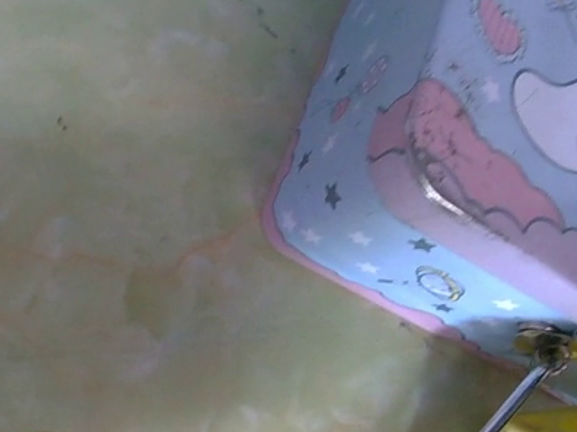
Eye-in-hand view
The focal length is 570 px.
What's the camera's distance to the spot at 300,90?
Somewhere near 20.0cm.
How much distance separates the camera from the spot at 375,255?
Around 15.4cm.
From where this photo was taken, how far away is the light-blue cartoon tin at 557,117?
14.2cm or so.
